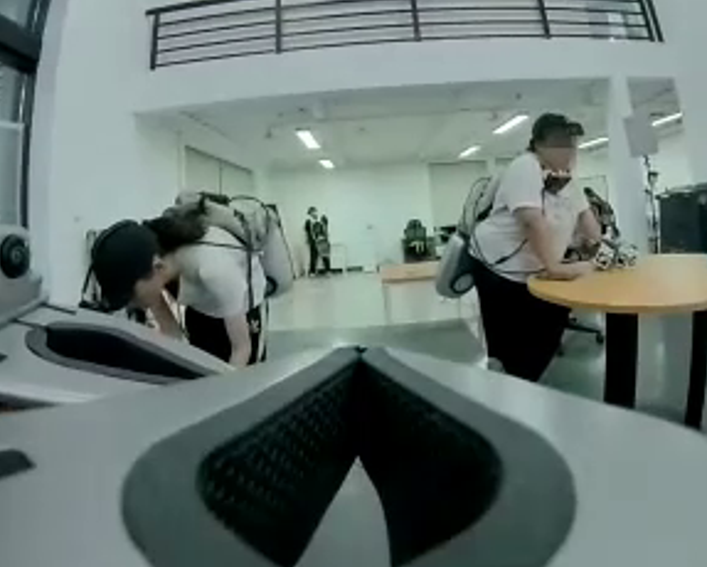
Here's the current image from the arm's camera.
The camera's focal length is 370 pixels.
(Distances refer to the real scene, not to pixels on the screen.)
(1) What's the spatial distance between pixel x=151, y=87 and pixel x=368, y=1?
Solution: 8.8 ft.
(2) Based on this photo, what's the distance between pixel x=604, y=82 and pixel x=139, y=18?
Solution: 18.0 ft.
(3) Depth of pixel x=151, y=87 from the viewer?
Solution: 11.5 ft.
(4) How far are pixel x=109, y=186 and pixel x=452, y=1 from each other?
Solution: 13.9 ft.
